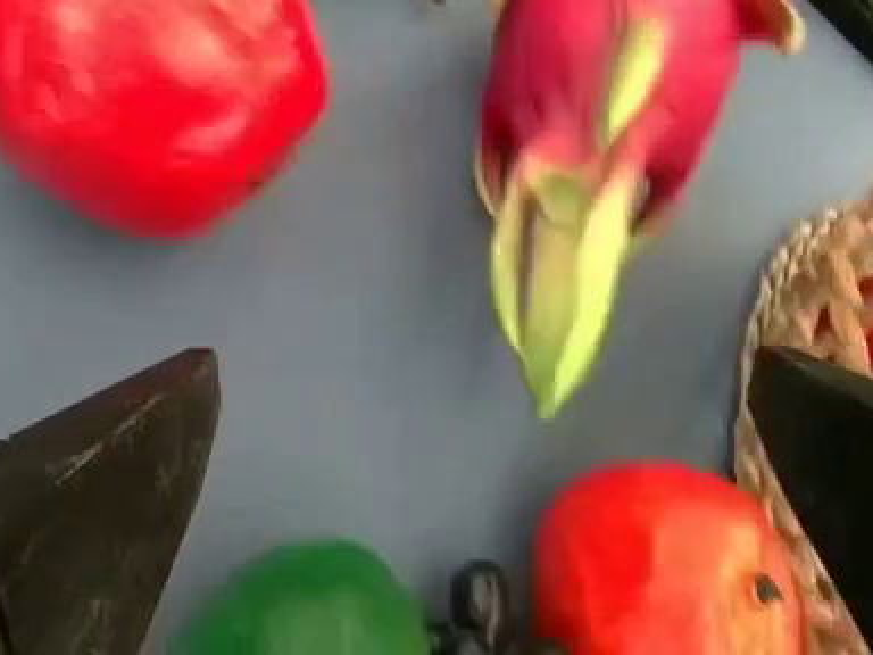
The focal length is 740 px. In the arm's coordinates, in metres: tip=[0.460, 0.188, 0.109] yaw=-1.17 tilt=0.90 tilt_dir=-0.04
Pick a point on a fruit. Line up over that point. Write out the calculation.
Fruit: pixel (144, 73)
Going straight down, the gripper lands at: (254, 466)
Error right in the picture ~ -0.051 m
Error up in the picture ~ 0.066 m
Picture right, in the arm's axes = (cos(yaw), sin(yaw)) = (cos(-1.17), sin(-1.17)) = (0.390, -0.921)
Picture up, in the arm's axes = (-sin(yaw), cos(yaw)) = (0.921, 0.390)
Move = error right * picture right + error up * picture up = -0.051 * (0.390, -0.921) + 0.066 * (0.921, 0.390) = (0.041, 0.073) m
New position = tip + move = (0.460, 0.188) + (0.041, 0.073) = (0.501, 0.261) m
Length of the move = sqrt(0.041**2 + 0.073**2) = 0.084 m
Lined up already (within 0.02 m)? 0.084 >= 0.02, so no
